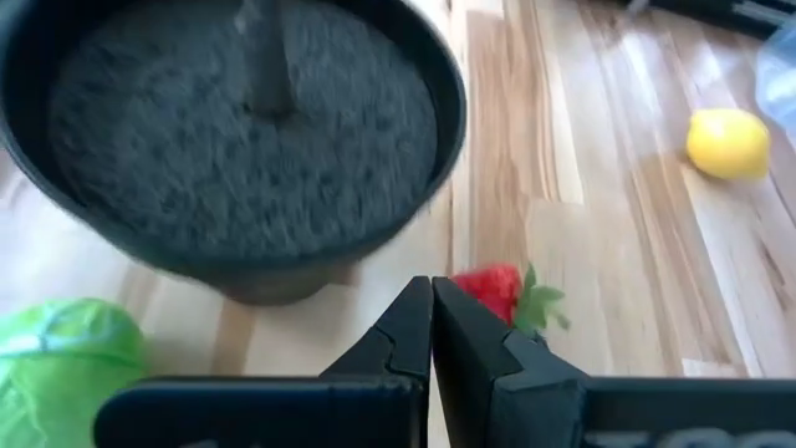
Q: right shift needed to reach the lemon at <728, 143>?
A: yes
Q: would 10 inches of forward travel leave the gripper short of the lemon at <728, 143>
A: no
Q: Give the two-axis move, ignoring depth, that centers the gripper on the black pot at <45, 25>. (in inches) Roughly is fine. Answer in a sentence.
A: For the TCP to aim directly at the black pot, the required in-plane correction is 4 inches left and 3 inches up.
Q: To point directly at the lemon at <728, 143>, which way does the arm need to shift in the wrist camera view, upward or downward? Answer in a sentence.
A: To point right at the lemon at <728, 143>, the image-frame shift for the gripper is up.
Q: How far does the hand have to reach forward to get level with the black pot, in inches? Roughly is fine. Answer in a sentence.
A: Projected onto the approach axis, the distance from the fingertips to the black pot comes to 1 inch.
